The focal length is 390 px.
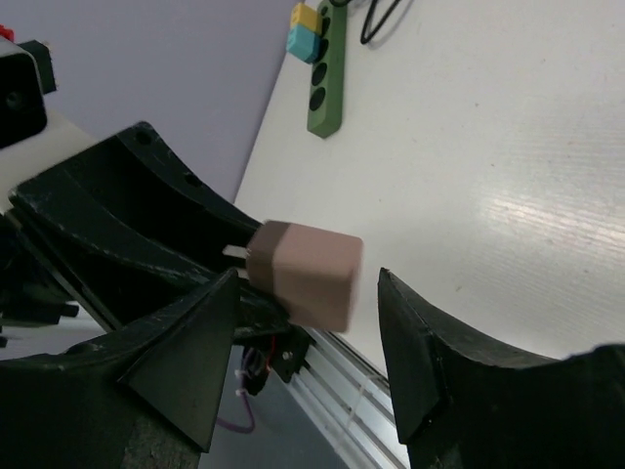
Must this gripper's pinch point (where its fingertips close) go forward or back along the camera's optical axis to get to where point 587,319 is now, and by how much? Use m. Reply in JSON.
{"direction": "forward", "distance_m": 0.107}

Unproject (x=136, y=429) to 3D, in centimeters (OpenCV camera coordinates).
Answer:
(-3.4, 3.6, 7.0)

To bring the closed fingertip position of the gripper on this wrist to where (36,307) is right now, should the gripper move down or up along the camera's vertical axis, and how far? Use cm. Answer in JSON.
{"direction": "down", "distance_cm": 2.9}

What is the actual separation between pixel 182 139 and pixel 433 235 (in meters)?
0.531

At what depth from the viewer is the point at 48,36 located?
570mm

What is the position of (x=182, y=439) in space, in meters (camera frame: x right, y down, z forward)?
(-0.033, 0.050, 0.091)

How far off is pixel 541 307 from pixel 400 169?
209 mm

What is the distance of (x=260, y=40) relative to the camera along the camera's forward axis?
745 mm

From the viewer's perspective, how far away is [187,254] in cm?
18.0

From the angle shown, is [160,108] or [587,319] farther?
[160,108]

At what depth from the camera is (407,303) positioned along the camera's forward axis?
0.347 feet

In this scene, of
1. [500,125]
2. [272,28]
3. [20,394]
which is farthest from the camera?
[272,28]

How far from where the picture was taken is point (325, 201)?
533 mm

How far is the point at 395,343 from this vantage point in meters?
0.109

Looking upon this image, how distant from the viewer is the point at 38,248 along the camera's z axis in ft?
0.545

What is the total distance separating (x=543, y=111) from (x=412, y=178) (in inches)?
5.41

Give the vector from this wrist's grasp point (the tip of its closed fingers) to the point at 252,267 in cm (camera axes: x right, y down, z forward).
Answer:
(-2.2, -0.5, 0.4)

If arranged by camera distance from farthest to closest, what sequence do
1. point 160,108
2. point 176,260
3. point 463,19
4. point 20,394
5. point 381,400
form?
point 160,108
point 463,19
point 381,400
point 176,260
point 20,394

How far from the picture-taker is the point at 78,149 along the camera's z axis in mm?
187

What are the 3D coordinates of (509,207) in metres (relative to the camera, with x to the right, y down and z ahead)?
(0.158, -0.021, 0.319)

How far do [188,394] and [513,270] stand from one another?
28.1 centimetres

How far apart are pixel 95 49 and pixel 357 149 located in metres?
0.460

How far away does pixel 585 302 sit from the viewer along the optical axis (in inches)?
10.21

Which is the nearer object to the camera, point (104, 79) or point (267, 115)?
point (104, 79)

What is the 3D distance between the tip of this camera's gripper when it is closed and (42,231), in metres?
0.113

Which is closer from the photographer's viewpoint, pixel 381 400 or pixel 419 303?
pixel 419 303

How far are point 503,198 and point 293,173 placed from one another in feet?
1.197
